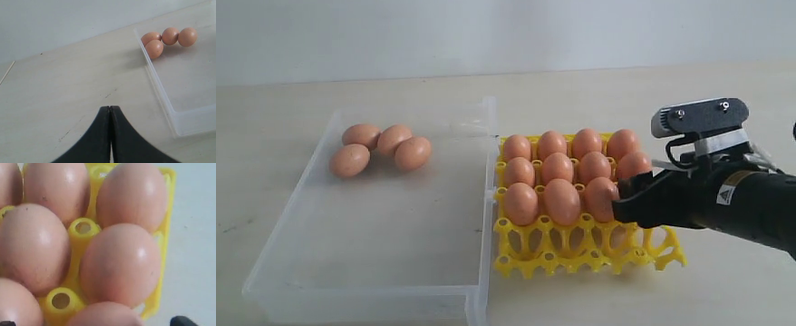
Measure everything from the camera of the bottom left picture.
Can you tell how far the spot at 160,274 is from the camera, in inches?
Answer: 6.3 in
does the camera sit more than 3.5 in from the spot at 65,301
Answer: yes
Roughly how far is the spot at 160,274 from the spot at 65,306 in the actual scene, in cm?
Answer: 5.1 cm
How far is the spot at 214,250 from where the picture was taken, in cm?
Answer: 23.7 cm
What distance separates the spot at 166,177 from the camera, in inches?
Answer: 8.2 in
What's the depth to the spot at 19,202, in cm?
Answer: 20.6 cm
